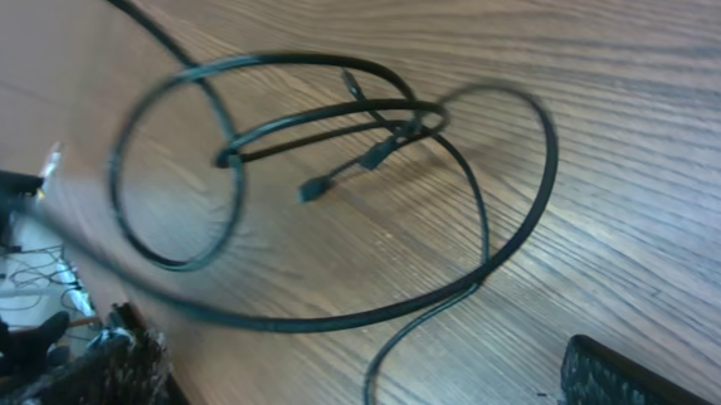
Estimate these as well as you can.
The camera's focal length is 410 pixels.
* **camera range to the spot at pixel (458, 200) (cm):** 30.7
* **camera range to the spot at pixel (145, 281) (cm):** 53.6
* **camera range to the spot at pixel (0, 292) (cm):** 293.8
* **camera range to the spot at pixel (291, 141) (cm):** 41.8
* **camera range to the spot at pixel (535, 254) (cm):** 27.1
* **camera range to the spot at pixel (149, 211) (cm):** 55.9
